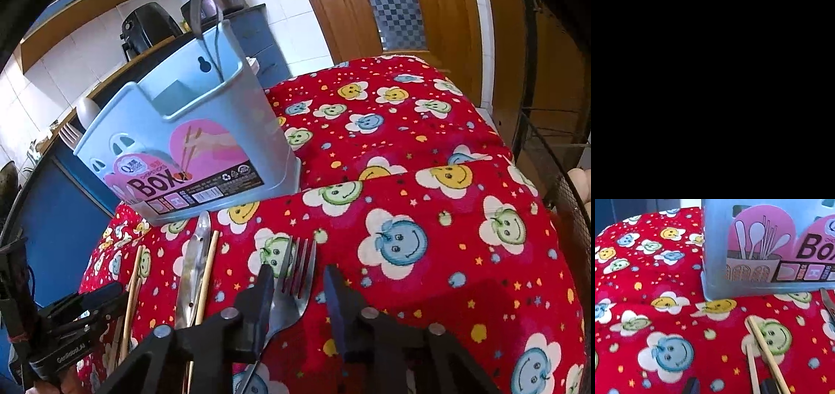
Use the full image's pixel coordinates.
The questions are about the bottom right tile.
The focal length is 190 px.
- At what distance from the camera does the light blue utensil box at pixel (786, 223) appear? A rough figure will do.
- 12cm
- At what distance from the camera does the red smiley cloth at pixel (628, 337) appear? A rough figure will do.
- 14cm
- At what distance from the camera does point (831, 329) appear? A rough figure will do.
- 15cm
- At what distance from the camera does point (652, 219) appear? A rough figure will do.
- 32cm
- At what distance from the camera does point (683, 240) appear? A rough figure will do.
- 27cm
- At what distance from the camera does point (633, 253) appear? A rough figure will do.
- 25cm
